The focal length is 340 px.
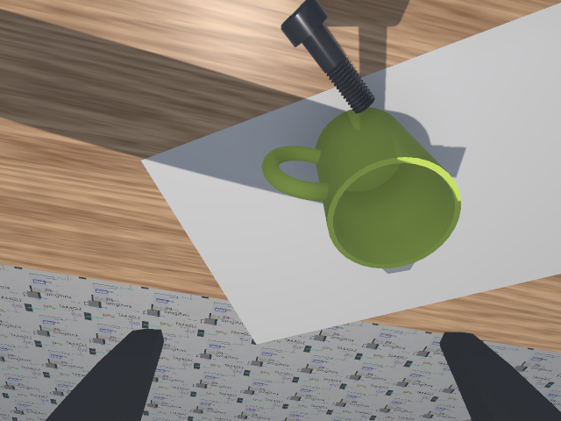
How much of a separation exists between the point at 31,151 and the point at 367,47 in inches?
9.95

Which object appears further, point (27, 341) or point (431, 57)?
point (27, 341)

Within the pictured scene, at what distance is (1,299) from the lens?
5.254 ft

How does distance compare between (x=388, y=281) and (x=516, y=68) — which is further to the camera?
(x=388, y=281)

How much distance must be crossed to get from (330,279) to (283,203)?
9.2cm

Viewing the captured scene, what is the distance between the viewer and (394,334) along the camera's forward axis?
1682mm

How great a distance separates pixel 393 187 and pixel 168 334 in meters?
1.73

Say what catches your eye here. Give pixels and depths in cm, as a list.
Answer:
- mug (379, 200): 24.2 cm
- bolt (326, 53): 19.5 cm

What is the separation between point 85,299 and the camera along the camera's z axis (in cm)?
159.2

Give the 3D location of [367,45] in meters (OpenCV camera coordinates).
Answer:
(0.055, -0.104, 0.211)

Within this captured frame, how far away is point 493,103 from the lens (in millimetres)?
228

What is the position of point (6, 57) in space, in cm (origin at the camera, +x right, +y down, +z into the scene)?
(-17.8, -10.0, 21.8)

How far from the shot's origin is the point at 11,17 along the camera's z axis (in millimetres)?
206

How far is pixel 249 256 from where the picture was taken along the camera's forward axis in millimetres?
300

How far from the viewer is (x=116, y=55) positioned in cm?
21.7

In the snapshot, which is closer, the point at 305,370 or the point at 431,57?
the point at 431,57

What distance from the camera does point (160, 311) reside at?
5.335ft

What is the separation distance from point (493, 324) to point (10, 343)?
2.26 metres
